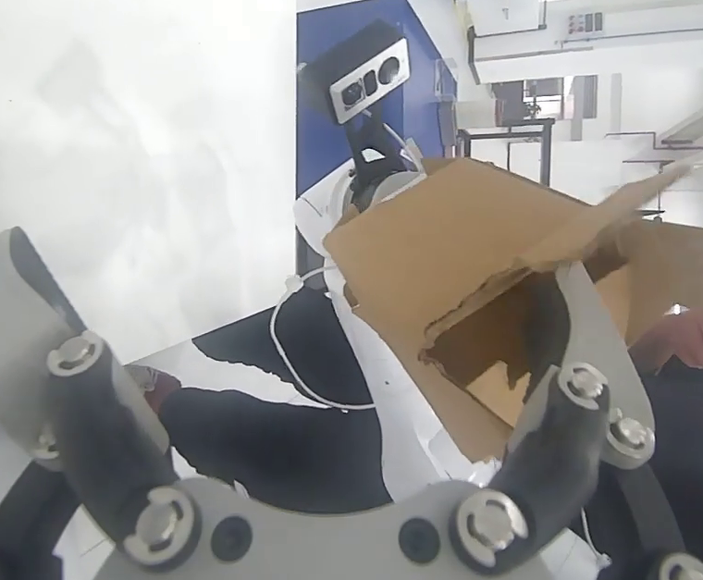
Is the distance from the camera to the carton @ (495, 226) greater than the distance to point (287, 194)? Return JSON. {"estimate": false}
Depth to point (197, 370), please. Use inches. Return JSON. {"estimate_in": 55.1}
The carton @ (495, 226) to point (413, 258), how far in inches? Return JSON. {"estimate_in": 1.2}
For this image, determine the depth of point (658, 67). Use inches. Return JSON. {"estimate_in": 193.9}
How much more distant than point (459, 493) is point (439, 72) in inches? Return JSON. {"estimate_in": 38.8}
From where this photo was taken, how far away is point (413, 258) in inches? Return JSON. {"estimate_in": 6.4}
I need the actual distance from point (439, 72) to point (197, 370), not the on-screen one. Use inches. Return JSON. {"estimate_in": 43.8}
Give me the range from the camera to point (210, 309). Use inches. Return JSON. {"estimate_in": 21.2}
